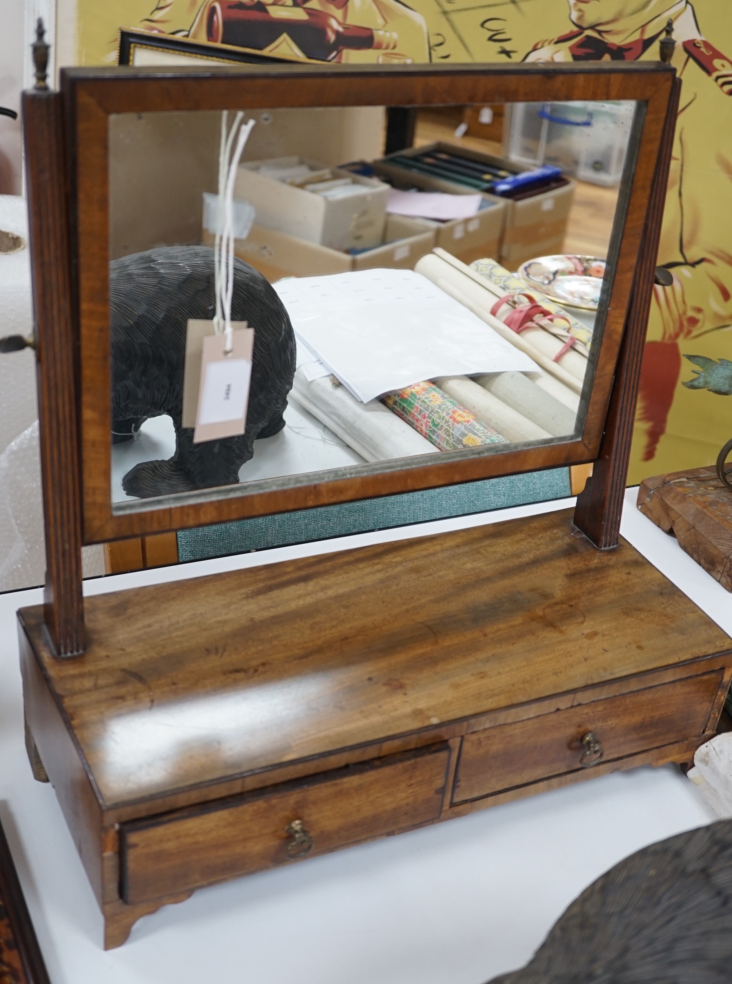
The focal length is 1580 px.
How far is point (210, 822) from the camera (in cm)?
103.2
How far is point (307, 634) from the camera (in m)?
1.146
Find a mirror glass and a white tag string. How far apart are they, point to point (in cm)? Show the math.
Mirror glass: at (353, 287), depth ≈ 112.7 cm
White tag string: at (227, 232), depth ≈ 104.0 cm
Difference in the image plane ≈ 8.6 cm
Depth difference = 112.7 - 104.0 = 8.7 cm
Distance = √(difference in the image plane² + depth difference²) = √(8.6² + 8.7²) = 12.2 cm
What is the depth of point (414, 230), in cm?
111.5
